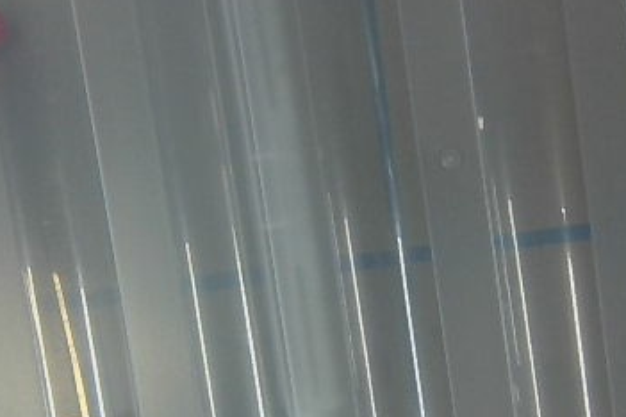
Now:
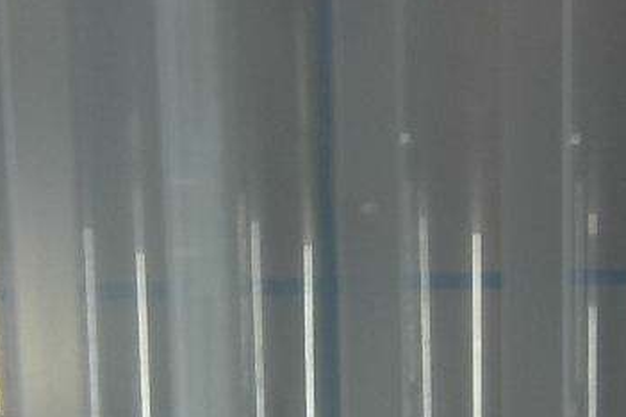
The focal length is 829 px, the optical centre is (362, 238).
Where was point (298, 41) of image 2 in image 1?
[360, 14]
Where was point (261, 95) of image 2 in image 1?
[330, 71]
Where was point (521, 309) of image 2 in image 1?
[611, 250]
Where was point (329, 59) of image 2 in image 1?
[392, 28]
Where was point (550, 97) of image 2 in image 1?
[615, 37]
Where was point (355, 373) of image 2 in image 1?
[454, 333]
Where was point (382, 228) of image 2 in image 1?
[464, 188]
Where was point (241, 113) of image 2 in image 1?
[313, 91]
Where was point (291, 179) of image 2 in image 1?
[369, 149]
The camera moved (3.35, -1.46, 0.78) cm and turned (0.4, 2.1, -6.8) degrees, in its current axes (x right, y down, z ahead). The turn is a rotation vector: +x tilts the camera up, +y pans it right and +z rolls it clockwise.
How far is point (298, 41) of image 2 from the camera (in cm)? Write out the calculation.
Same point in image 1: (360, 14)
Lens distortion: small
Corrected for the turn = (360, 14) rotated by (-0.4, -2.1, 6.8) degrees = (356, 20)
Shift in x = 356 - 298 = 58 px
Pixels from centre = 356 - 362 = -6 px
Depth = (focal length * move right - pixels from centre * move ahead) / shift = (829 * 3.35 - (-6) * 0.78) / 58 = (2777.15 - (-4.68)) / 58 = 2781.83 / 58 = 48.0 cm
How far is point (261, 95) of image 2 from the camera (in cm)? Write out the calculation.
Same point in image 1: (330, 71)
Lens distortion: small
Corrected for the turn = (330, 71) rotated by (-0.4, -2.1, 6.8) degrees = (319, 72)
Shift in x = 319 - 261 = 58 px
Pixels from centre = 319 - 362 = -43 px
Depth = (focal length * move right - pixels from centre * move ahead) / shift = (829 * 3.35 - (-43) * 0.78) / 58 = (2777.15 - (-33.54)) / 58 = 2810.69 / 58 = 48.5 cm
